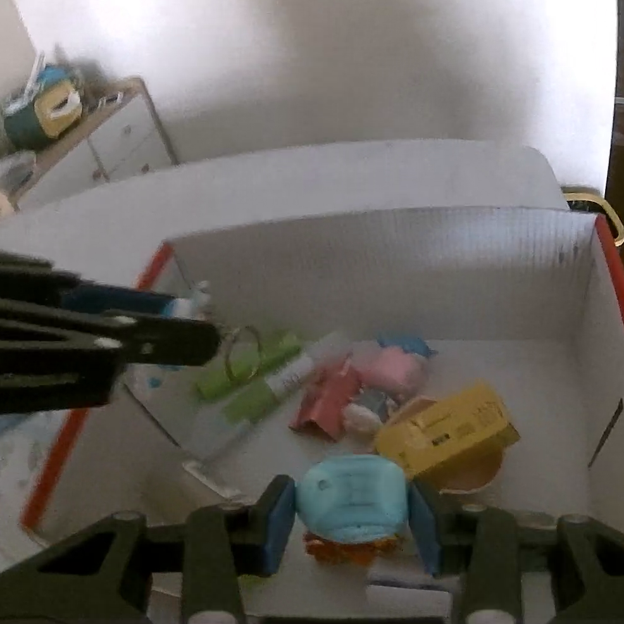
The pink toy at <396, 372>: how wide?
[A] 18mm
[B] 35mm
[B] 35mm

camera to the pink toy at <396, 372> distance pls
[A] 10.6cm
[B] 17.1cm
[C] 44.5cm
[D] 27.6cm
[D] 27.6cm

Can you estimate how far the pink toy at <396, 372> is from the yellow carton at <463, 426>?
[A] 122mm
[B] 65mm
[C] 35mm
[B] 65mm

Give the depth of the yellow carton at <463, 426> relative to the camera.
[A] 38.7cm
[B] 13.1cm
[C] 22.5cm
[C] 22.5cm

